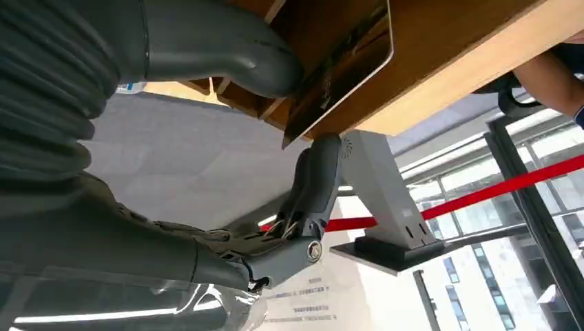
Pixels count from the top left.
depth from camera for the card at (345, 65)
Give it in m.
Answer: About 0.101 m
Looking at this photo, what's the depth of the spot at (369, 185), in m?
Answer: About 1.171 m
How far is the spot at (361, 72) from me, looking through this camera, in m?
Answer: About 0.090 m
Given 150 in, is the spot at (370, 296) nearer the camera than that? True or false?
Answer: True
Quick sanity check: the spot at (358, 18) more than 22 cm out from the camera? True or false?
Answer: False
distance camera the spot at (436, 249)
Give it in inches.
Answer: About 42.6 in
